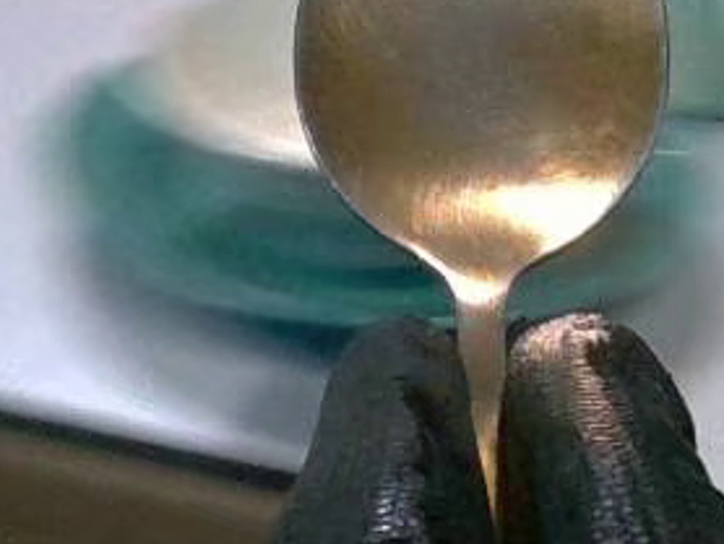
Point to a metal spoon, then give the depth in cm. (480, 27), 12 cm
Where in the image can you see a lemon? This image doesn't seem to have a lemon in it.
